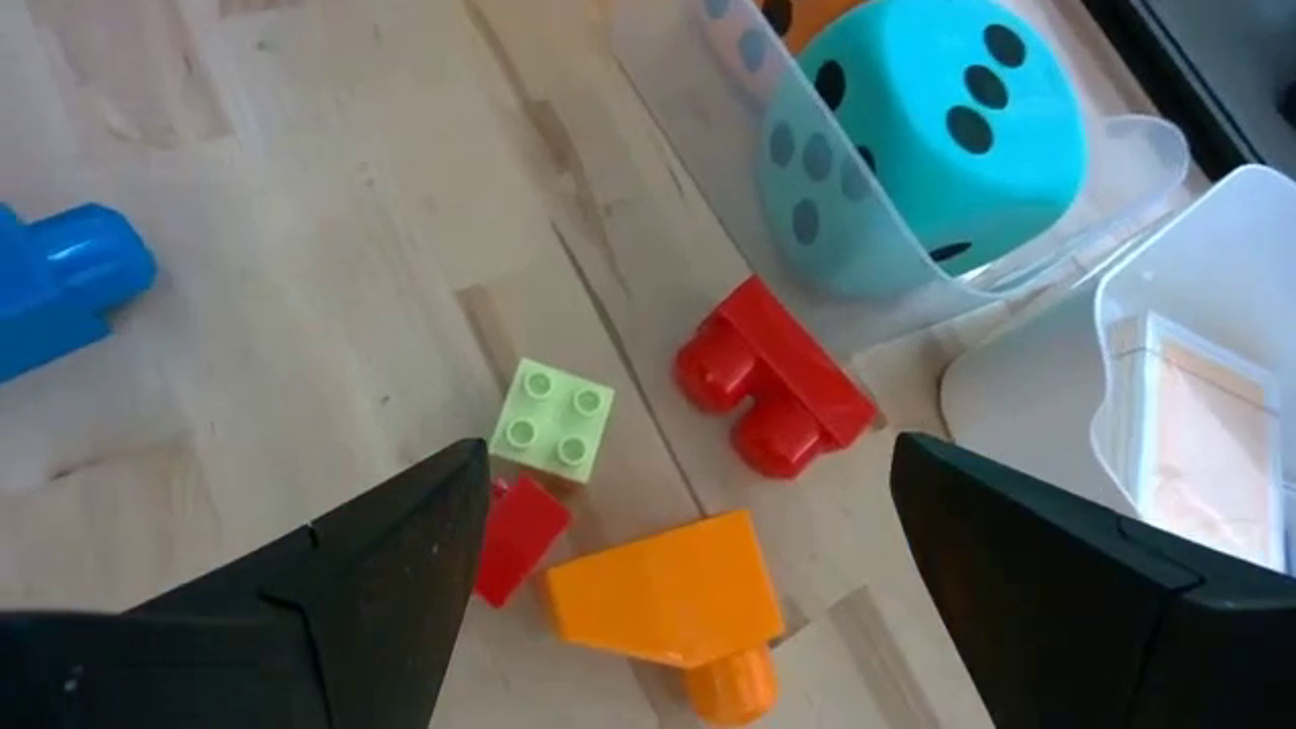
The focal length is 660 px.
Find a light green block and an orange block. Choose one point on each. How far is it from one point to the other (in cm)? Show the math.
Light green block: at (551, 418), depth ≈ 20.2 cm
Orange block: at (667, 588), depth ≈ 18.4 cm
Gap across the image ≈ 5.8 cm
Depth gap = 20.2 − 18.4 = 1.8 cm
Distance = √(gap across the image² + depth gap²) = √(5.8² + 1.8²) = 6.1 cm
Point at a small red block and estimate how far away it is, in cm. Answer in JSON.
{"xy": [517, 537], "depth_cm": 17.7}
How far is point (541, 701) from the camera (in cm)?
19.5
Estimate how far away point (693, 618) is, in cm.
18.4
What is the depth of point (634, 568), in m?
0.18
